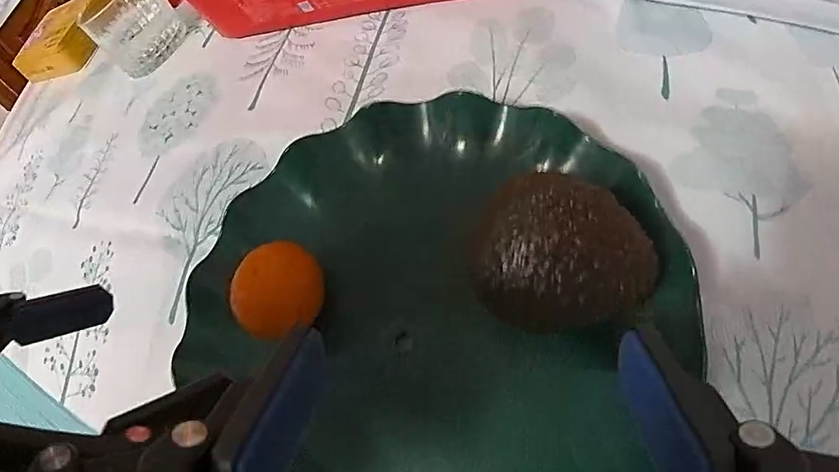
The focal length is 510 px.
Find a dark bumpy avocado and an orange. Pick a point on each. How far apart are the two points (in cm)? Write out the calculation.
Dark bumpy avocado: pixel (559, 257), depth ≈ 16.7 cm
Orange: pixel (278, 279), depth ≈ 20.8 cm
Difference in the image plane ≈ 11.5 cm
Depth difference = 20.8 − 16.7 = 4.1 cm
Total distance = √(difference in the image plane² + depth difference²) = √(11.5² + 4.1²) = 12.2 cm
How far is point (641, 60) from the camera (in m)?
0.27
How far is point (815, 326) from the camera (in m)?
0.18
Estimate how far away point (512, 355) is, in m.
0.20
